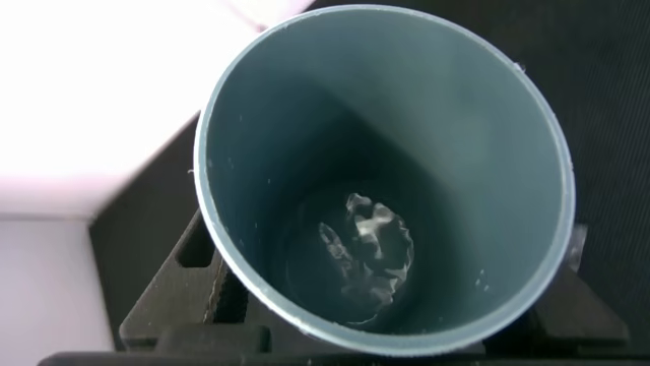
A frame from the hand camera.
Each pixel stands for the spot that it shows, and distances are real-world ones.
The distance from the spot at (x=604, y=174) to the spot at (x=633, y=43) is 82 mm.
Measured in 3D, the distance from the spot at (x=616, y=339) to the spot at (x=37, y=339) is 516 mm.
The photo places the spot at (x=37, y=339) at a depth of 375 mm.
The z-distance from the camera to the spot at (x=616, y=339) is 63 mm.
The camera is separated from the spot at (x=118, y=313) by 417 mm.
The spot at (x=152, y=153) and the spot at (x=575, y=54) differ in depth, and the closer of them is the spot at (x=575, y=54).
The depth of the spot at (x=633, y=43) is 196 mm.
